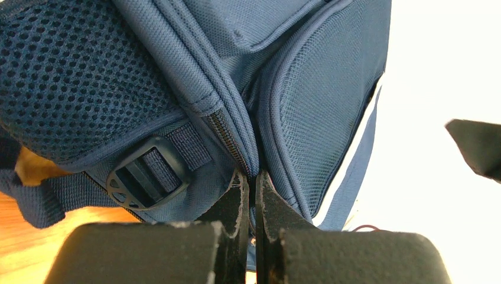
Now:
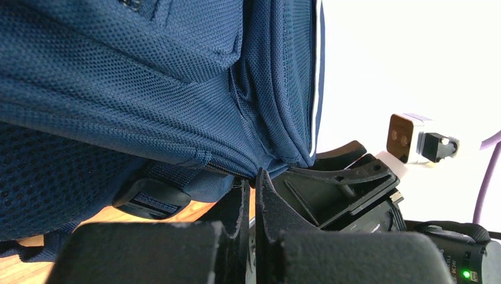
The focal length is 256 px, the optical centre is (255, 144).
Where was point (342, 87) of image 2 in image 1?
[391, 113]
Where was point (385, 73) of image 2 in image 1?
[438, 99]
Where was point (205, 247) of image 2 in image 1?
on the gripper
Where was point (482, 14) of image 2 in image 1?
out of view
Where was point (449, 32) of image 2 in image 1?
out of view
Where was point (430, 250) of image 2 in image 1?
on the gripper
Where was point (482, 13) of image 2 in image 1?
out of view
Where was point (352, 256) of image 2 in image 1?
on the gripper
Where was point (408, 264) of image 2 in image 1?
on the gripper
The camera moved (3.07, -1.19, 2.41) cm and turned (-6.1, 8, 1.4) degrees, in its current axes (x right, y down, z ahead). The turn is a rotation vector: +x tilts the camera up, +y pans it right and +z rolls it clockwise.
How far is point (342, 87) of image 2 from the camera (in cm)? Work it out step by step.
Match in image 1: (391, 113)
Lens distortion: small
Corrected for the turn = (391, 113) rotated by (6.1, -8, -1.4) degrees = (349, 85)
Disparity in x = 349 - 342 = 7 px, too small to triangulate
Estimated depth ≈ 68.0 cm
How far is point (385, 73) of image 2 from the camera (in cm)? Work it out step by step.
Match in image 1: (438, 99)
Lens distortion: small
Corrected for the turn = (438, 99) rotated by (6.1, -8, -1.4) degrees = (391, 71)
Disparity in x = 391 - 385 = 6 px, too small to triangulate
Estimated depth ≈ 63.1 cm
